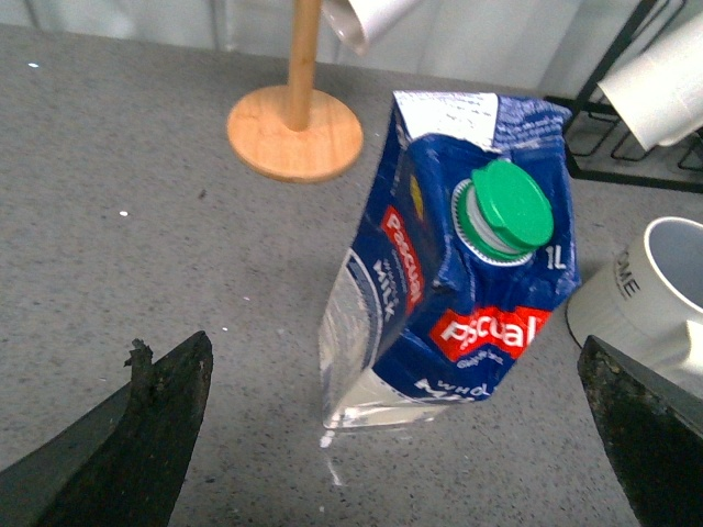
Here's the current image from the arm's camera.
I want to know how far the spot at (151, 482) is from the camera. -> 7.7 cm
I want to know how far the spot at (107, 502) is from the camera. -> 6.5 cm
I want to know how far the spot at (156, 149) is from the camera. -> 39.0 cm
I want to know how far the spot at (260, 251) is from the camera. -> 34.7 cm
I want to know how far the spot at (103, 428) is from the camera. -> 6.8 cm
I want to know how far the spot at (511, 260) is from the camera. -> 14.1 cm
